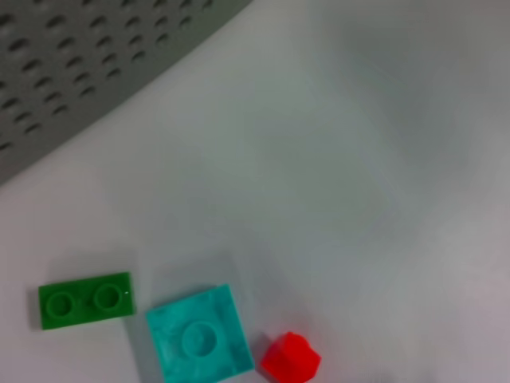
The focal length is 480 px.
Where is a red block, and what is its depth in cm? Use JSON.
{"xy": [291, 357], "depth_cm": 17.5}
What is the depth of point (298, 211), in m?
0.197
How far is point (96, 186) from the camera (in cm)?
18.8
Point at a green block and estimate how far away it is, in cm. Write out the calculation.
Position in the image: (86, 300)
Edges: (39, 308), (131, 293)
Apparent span = √((131 − 39)² + (308 − 293)²) = 93 px
Physical span ≈ 3.1 cm
Depth = focal length × physical span ÷ apparent span = 480 × 3.1 ÷ 93 = 16.0 cm
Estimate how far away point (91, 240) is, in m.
0.184
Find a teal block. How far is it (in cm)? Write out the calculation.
Position in the image: (200, 336)
Edges: (156, 353), (242, 326)
Apparent span = √((242 − 156)² + (353 − 326)²) = 90 px
Physical span ≈ 3.2 cm
Depth = focal length × physical span ÷ apparent span = 480 × 3.2 ÷ 90 = 17.1 cm
